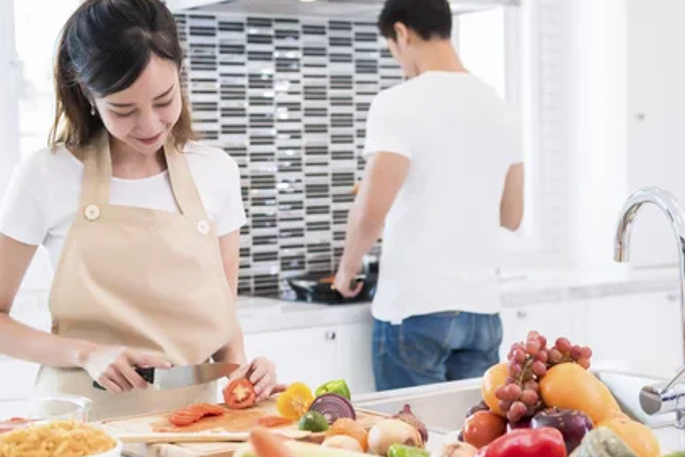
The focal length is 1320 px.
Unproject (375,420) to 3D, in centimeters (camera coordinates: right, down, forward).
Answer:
(5, 29, 200)

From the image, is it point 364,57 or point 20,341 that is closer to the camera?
point 20,341

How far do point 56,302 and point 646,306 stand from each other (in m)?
2.76

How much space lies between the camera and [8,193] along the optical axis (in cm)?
237

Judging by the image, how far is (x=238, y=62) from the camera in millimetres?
4369

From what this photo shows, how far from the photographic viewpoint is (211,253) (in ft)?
8.04

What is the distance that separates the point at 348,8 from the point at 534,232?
4.38ft

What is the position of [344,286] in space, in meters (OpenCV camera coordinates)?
(0.01, 0.17, 3.87)

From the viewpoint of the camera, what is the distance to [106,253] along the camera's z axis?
236 centimetres

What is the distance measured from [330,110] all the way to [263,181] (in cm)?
37

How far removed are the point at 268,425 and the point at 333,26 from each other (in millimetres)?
2750

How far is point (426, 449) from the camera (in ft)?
6.25

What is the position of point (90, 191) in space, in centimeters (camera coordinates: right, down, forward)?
(-46, -7, 237)

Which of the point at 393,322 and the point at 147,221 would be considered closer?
the point at 147,221

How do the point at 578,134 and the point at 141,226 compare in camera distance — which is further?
the point at 578,134

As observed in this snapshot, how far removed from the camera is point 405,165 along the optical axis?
3.49 m

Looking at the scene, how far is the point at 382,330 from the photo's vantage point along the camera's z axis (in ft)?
12.1

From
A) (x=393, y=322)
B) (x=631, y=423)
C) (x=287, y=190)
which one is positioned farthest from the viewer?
(x=287, y=190)

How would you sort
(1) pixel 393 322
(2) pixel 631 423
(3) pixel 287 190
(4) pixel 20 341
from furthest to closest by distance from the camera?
(3) pixel 287 190 > (1) pixel 393 322 > (4) pixel 20 341 > (2) pixel 631 423

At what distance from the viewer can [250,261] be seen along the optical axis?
444 centimetres

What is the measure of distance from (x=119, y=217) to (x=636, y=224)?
3095 millimetres

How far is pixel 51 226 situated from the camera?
7.82ft

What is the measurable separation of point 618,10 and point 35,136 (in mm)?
2275
